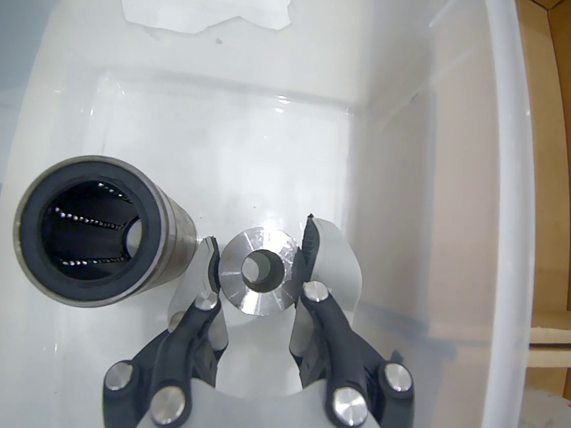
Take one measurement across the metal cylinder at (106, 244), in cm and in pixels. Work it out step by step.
Physical size ≈ 5.1 cm
Endpoints: (72, 158), (127, 296)
Apparent size = √((127 − 72)² + (296 − 158)²) = 149 px
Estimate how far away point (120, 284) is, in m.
0.082
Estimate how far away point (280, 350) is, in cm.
15.4
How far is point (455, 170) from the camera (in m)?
0.086
